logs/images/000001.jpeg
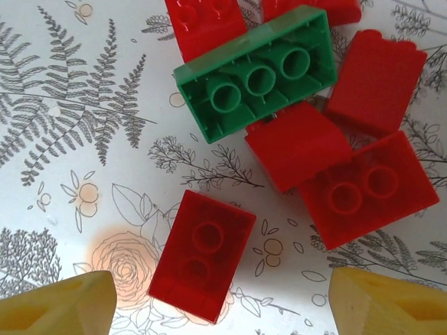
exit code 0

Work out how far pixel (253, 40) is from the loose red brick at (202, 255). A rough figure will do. distance from pixel (253, 40) to the loose red brick at (202, 255) is roughly 9 cm
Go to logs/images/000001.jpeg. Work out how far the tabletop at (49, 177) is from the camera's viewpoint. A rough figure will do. The depth of the tabletop at (49, 177) is 16 cm.
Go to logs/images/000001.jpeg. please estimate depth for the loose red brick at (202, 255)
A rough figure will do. The loose red brick at (202, 255) is at a depth of 13 cm.
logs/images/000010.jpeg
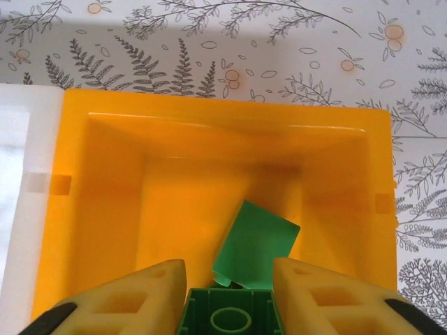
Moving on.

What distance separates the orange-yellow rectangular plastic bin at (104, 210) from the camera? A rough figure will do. The camera sees the orange-yellow rectangular plastic bin at (104, 210) at a depth of 11 cm.
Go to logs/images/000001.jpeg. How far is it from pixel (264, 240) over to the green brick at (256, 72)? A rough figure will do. A string stretched from pixel (264, 240) to the green brick at (256, 72) would measure 8 cm.
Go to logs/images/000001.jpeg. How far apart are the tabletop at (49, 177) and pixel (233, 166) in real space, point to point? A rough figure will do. The distance separating the tabletop at (49, 177) and pixel (233, 166) is roughly 10 cm.
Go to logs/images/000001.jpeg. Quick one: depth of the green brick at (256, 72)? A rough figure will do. From the lens, the green brick at (256, 72) is about 13 cm away.
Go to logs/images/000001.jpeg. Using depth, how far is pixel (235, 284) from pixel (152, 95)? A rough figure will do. Taking depth into account, pixel (235, 284) and pixel (152, 95) are 10 cm apart.
